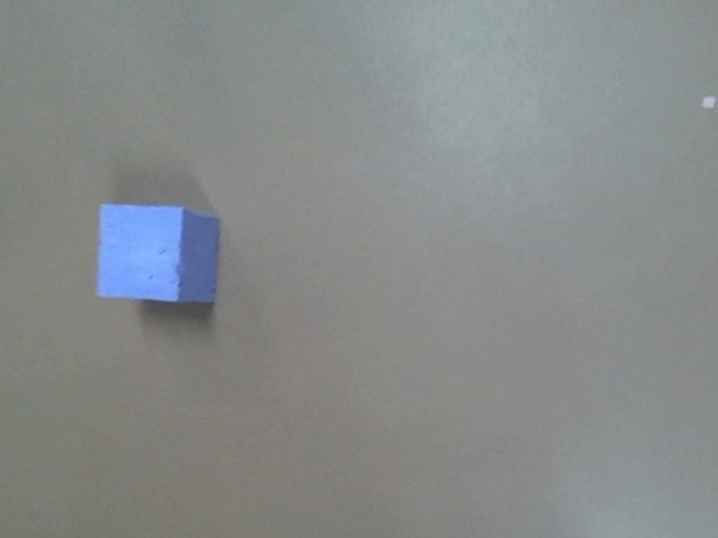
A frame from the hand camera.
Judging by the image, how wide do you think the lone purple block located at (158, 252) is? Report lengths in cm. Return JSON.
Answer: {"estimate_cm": 8.1}
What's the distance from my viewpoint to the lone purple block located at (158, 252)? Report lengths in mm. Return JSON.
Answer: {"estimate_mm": 433}
